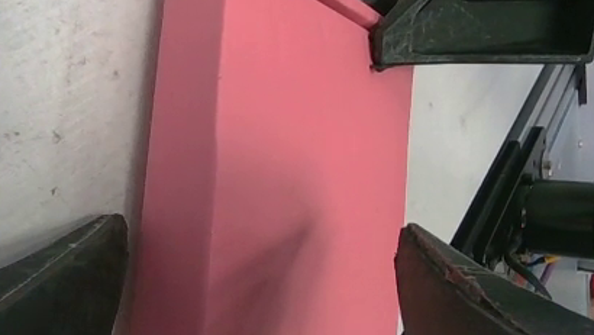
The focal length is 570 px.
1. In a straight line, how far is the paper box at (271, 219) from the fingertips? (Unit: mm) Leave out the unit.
5
